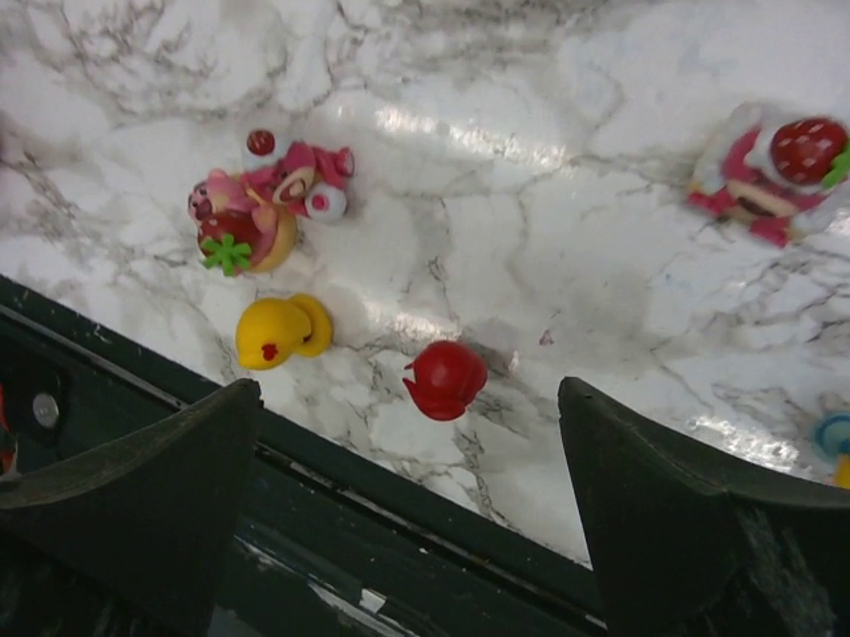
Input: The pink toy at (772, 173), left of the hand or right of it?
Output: right
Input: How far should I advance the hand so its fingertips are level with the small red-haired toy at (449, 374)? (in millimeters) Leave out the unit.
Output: 55
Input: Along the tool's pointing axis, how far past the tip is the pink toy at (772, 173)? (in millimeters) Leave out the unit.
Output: 67
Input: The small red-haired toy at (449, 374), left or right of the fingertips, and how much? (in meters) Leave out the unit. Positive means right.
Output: 0.016
